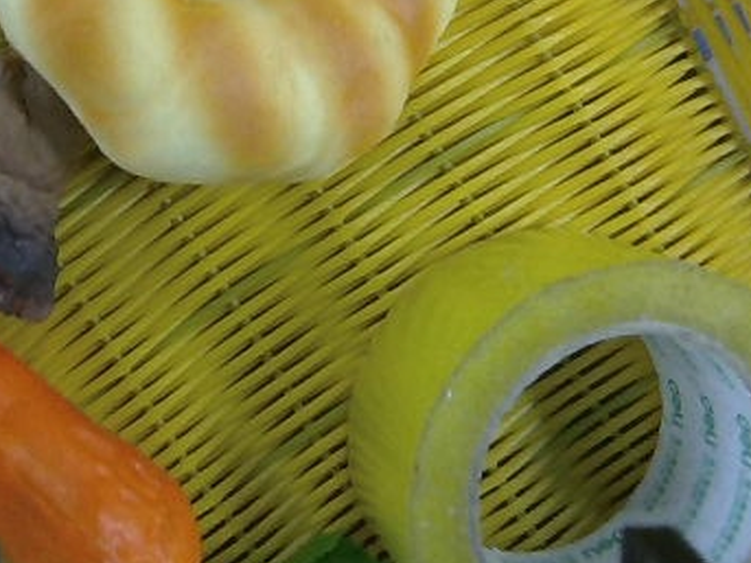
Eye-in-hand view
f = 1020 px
In a frame centered on the croissant with image x pointing right, is the x coordinate of the tape negative or positive?
[A] negative
[B] positive
B
Sweeping the tape farther from the croissant: fingers go on which side of the tape, right or left, in the camera view?
[A] right
[B] left
B
Trimming the image upward from its lower edge, which of the tape or the croissant is the first to be trimmed off?
[A] the croissant
[B] the tape
B
